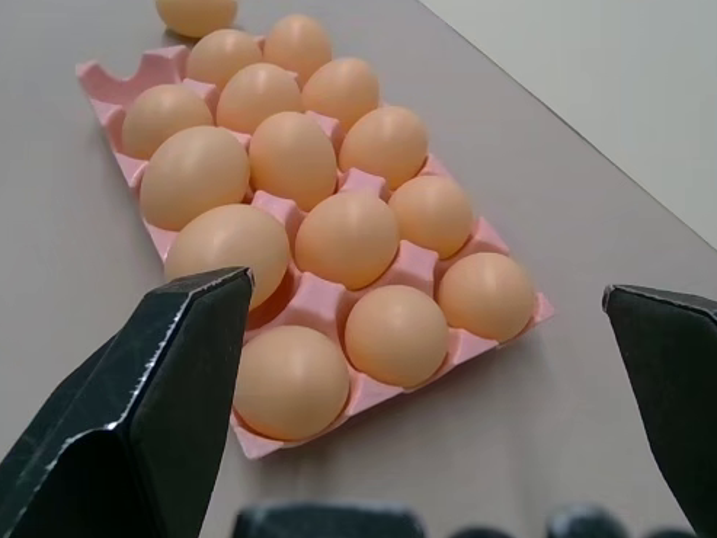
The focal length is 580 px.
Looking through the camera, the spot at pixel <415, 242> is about twenty-five centimetres away.
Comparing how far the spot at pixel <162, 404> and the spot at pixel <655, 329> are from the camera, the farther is the spot at pixel <655, 329>.
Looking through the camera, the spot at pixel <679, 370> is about eight centimetres away.
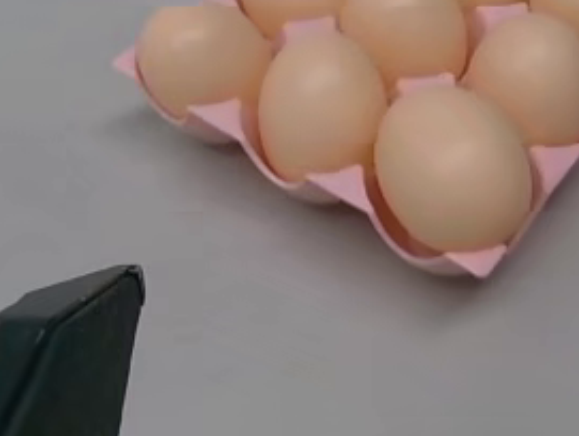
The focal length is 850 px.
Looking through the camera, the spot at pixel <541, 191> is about twenty-two centimetres away.
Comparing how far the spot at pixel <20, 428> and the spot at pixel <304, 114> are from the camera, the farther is the spot at pixel <304, 114>.
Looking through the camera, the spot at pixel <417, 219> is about twenty-one centimetres away.
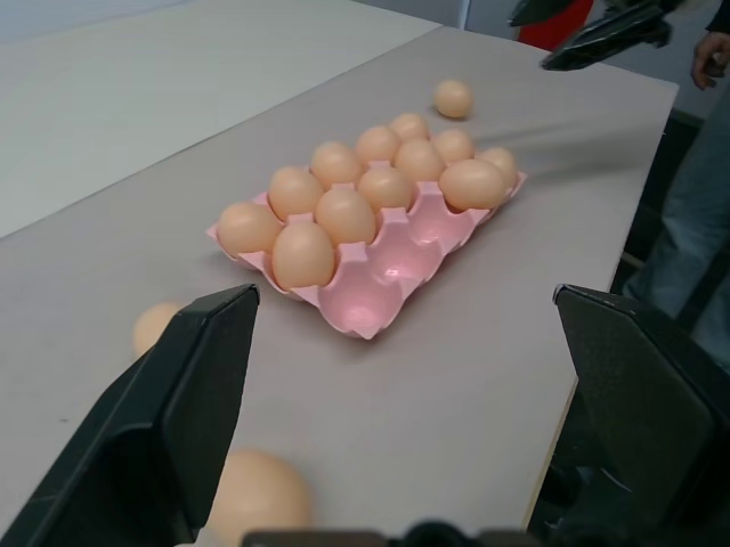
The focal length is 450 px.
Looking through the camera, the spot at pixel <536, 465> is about twenty-two centimetres away.
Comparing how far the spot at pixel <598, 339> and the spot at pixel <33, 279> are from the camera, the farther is the spot at pixel <33, 279>.
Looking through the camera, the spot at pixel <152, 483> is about six centimetres away.
